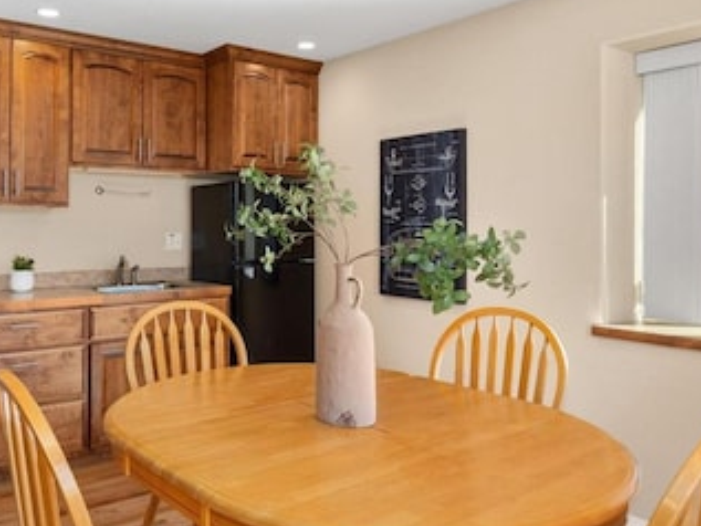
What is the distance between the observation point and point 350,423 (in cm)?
165

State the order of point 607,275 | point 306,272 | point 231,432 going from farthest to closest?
point 306,272, point 607,275, point 231,432

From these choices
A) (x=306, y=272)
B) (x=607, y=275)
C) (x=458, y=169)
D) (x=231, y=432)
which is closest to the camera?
(x=231, y=432)

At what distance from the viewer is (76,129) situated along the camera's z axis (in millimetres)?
3548

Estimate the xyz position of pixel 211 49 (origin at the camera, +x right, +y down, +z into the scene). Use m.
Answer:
(-0.82, -1.24, 3.93)

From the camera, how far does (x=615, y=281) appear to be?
9.79 ft

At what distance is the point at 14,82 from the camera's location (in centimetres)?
333

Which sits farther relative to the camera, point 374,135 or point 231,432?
point 374,135

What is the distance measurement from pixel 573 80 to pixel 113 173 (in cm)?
258

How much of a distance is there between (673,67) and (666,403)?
4.44ft

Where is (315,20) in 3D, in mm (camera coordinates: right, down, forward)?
(-186, -1214, 3423)

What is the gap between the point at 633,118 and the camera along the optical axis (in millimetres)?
3016

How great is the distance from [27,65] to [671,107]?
302cm

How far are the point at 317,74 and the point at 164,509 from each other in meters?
2.71

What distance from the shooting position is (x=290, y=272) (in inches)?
160

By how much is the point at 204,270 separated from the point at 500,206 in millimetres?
1859

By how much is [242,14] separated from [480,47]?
1172mm

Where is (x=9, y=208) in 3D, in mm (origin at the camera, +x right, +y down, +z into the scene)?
(-1877, -299, 3629)

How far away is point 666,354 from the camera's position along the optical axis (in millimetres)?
2736

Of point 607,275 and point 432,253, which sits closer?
point 432,253

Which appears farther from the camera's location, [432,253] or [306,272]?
[306,272]

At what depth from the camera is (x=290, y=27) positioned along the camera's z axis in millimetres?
3529

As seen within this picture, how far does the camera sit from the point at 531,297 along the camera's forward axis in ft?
10.4
